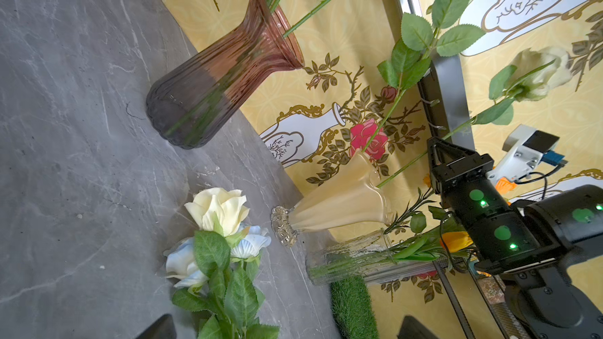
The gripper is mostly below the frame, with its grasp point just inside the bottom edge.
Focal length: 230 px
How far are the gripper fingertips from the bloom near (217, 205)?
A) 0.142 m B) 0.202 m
B
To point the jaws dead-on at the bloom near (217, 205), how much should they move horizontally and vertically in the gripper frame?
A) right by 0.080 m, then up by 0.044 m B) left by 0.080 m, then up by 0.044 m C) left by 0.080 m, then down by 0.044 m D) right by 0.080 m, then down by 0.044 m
C
